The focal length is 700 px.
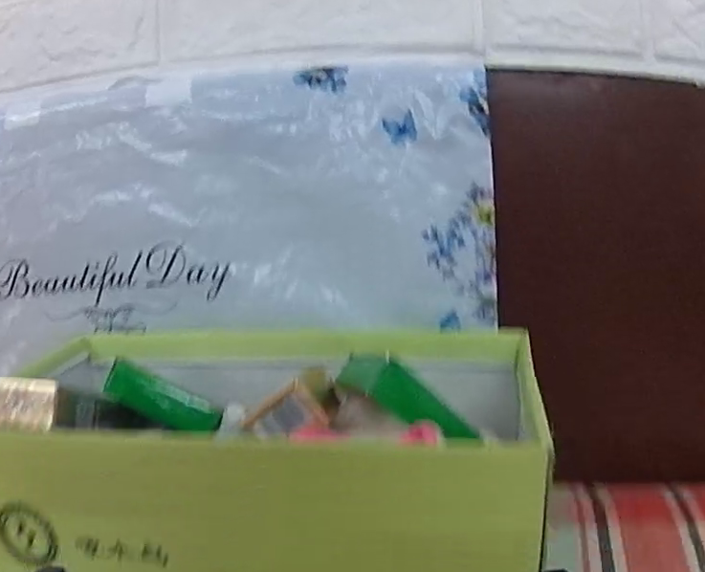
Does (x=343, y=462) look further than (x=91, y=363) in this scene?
No

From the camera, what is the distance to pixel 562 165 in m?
0.385

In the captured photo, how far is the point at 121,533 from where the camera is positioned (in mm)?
280

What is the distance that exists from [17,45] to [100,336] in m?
0.220

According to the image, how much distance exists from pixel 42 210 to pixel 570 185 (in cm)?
32.6

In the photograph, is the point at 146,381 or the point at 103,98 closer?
the point at 146,381

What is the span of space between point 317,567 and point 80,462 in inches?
4.25

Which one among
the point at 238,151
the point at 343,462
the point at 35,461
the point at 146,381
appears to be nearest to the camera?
the point at 343,462

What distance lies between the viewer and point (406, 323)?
0.409 metres

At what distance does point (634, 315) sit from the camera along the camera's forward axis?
1.276ft

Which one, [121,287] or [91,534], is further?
[121,287]

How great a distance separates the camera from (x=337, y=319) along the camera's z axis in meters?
0.415

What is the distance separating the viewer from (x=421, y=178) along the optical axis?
1.305 ft

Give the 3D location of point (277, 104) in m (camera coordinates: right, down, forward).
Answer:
(-0.042, -0.106, 0.403)

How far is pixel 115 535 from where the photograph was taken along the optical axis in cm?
28.1

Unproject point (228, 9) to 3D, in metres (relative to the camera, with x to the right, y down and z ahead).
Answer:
(-0.075, -0.177, 0.423)

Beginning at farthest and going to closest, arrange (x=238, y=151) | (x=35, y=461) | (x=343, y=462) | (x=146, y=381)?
1. (x=238, y=151)
2. (x=146, y=381)
3. (x=35, y=461)
4. (x=343, y=462)

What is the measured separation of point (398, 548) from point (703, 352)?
23.7 cm

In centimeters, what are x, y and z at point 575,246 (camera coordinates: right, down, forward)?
(12.6, -2.5, 39.0)

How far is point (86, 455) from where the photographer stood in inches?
10.78

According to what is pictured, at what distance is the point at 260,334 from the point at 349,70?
163mm

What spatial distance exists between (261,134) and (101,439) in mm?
209

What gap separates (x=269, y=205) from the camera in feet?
1.352
